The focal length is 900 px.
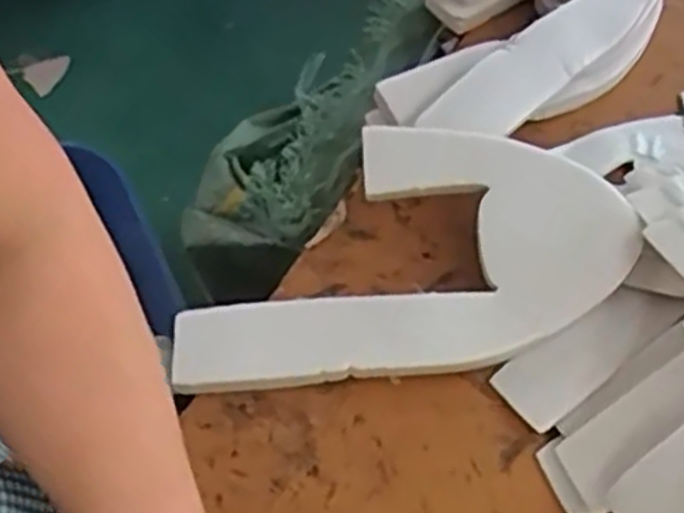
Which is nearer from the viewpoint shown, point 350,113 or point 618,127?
point 618,127

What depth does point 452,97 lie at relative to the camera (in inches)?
27.22

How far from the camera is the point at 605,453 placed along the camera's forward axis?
0.57 metres

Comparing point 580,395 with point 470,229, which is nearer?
point 580,395

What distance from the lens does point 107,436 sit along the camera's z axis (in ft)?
1.33

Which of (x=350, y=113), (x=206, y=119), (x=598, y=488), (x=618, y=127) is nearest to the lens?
(x=598, y=488)

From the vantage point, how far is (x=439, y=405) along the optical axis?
0.62 metres

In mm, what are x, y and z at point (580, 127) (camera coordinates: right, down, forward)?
(205, -111, 758)

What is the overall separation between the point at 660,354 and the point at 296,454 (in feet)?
0.82

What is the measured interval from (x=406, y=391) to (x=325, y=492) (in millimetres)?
91

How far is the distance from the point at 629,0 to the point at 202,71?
961 millimetres

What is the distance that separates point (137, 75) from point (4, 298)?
1.26 metres

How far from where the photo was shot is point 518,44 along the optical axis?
71.9cm

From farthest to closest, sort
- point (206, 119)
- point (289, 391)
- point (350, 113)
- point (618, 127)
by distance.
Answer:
point (206, 119)
point (350, 113)
point (618, 127)
point (289, 391)

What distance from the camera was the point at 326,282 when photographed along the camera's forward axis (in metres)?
0.68

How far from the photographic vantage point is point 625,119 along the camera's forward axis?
2.475 feet

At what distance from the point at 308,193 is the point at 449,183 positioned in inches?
5.08

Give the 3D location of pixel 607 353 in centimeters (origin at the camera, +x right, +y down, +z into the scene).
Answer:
(18.3, 6.7, 60.4)

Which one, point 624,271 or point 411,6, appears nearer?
point 624,271

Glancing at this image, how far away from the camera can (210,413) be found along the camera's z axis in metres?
0.61

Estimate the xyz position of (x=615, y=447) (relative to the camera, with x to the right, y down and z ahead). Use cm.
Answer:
(17.6, 12.3, 56.2)

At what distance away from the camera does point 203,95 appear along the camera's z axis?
1.58 m

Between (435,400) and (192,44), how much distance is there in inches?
43.73
